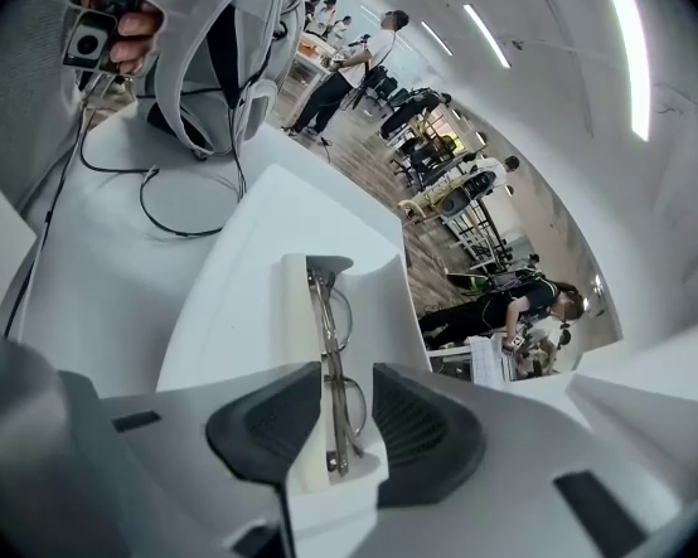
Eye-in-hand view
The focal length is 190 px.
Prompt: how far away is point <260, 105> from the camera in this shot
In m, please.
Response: 0.299 m from the camera.

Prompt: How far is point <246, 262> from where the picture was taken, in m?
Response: The camera is 0.122 m from point <246, 262>.

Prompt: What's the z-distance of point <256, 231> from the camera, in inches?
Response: Approximately 5.3 in.

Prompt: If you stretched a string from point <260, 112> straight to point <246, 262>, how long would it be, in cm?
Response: 43.4 cm

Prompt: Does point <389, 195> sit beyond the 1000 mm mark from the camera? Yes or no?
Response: yes

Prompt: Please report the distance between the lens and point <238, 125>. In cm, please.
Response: 26.6 cm.

